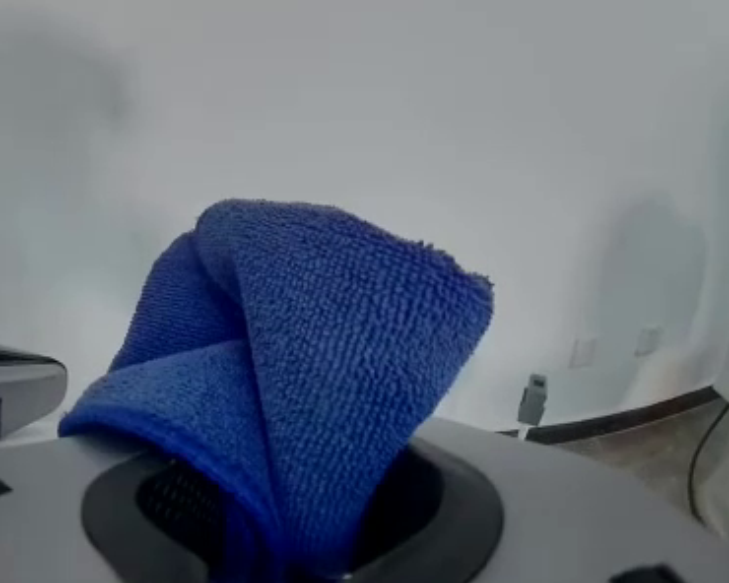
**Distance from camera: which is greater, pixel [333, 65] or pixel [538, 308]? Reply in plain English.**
Measured from the camera, the farther of pixel [333, 65] and pixel [538, 308] is pixel [538, 308].

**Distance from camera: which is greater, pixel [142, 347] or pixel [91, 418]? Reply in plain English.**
Measured from the camera, the farther of pixel [142, 347] and pixel [91, 418] is pixel [142, 347].

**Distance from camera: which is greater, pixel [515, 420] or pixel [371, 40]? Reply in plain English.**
Measured from the camera, the farther of pixel [515, 420] and pixel [371, 40] is pixel [515, 420].

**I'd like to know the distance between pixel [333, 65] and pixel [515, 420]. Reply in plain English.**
A string stretched from pixel [333, 65] to pixel [515, 420] would measure 109 cm.

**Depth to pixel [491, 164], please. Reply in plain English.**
The estimated depth of pixel [491, 164] from the camera is 62 cm.

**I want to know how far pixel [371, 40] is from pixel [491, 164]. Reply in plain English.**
The Euclidean distance from pixel [371, 40] to pixel [491, 164] measures 38 cm.

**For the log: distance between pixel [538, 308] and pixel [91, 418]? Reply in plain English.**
The distance from pixel [538, 308] to pixel [91, 418] is 87 cm.

